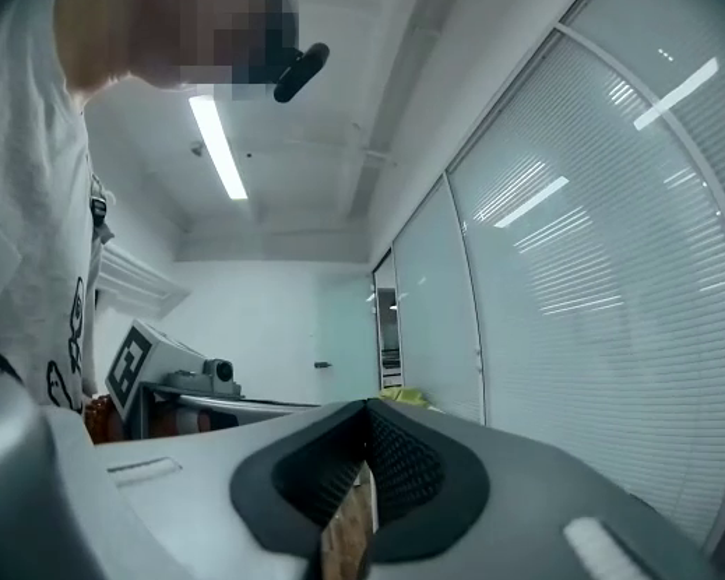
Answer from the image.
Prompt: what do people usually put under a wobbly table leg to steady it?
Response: a folded bit of paper or cardboard

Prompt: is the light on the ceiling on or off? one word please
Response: on

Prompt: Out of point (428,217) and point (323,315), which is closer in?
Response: point (428,217)

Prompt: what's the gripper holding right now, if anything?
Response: nothing that i can see

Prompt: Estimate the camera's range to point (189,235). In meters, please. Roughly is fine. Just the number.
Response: 2.9

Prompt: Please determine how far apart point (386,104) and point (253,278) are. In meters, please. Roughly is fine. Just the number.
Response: 2.7

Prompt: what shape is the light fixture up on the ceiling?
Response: it's a long, thin rectangle.

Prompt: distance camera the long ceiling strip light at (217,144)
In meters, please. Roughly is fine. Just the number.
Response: 1.3

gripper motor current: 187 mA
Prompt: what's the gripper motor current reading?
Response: the gripper motor current is 187 mA.

